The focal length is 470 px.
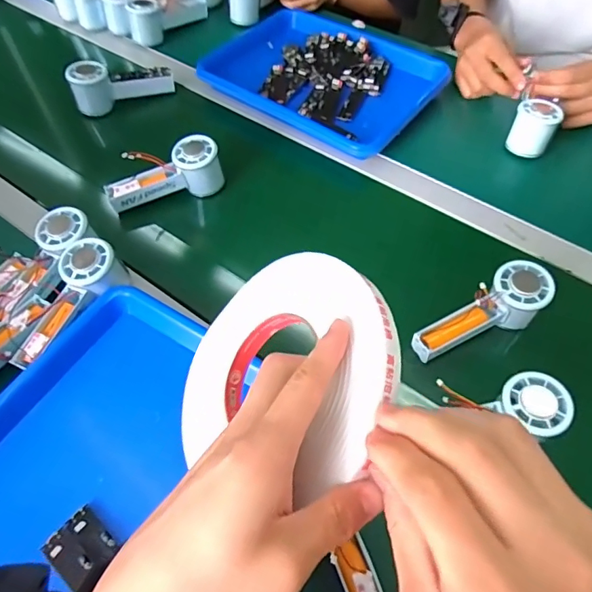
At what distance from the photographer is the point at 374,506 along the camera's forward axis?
0.220 metres

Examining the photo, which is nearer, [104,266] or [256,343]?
[256,343]

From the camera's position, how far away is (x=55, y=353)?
0.469 m

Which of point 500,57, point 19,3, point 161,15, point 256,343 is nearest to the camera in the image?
point 256,343

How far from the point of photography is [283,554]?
0.188m

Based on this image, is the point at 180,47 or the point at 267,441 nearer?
the point at 267,441

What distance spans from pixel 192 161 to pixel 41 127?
90.2 centimetres

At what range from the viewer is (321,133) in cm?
65.8

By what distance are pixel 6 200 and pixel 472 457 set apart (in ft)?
4.054

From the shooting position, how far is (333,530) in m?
0.202

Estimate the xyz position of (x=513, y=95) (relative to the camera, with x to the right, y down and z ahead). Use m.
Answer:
(0.321, -0.296, 0.687)

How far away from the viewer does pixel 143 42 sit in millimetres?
818

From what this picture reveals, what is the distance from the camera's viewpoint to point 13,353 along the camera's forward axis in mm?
468

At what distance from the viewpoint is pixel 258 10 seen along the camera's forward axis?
87.1cm

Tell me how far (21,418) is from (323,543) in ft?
1.239

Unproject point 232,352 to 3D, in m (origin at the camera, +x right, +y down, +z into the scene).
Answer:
(-0.041, 0.037, 0.307)

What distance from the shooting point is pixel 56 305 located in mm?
494

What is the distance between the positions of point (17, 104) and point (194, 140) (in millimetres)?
830

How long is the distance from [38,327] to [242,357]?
0.285 metres

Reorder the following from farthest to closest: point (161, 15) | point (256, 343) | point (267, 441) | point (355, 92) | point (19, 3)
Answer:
point (19, 3) → point (161, 15) → point (355, 92) → point (256, 343) → point (267, 441)

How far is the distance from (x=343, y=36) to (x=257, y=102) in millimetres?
215

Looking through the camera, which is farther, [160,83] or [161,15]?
[161,15]

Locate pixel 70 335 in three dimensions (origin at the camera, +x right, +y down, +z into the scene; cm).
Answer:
(-23.1, 4.0, 47.8)
